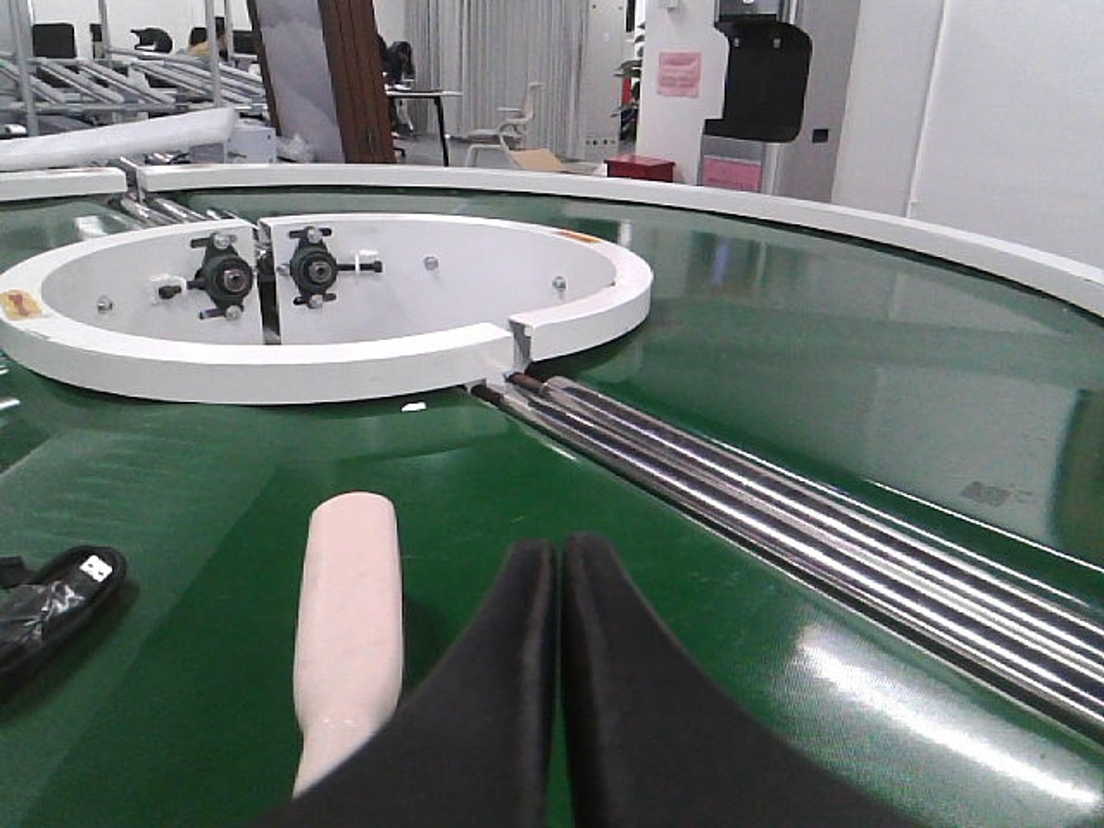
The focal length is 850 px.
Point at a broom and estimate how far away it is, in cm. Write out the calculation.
Location: (349, 623)
Endpoints: (295, 644), (404, 644)
Size in pixels = 404 - 295 = 109 px
True size ~ 3.9 cm
Depth = focal length * true size / size in pixels = 850 * 3.9 / 109 = 30.4 cm
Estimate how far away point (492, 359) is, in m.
0.68
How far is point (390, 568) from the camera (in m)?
0.35
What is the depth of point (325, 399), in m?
0.63
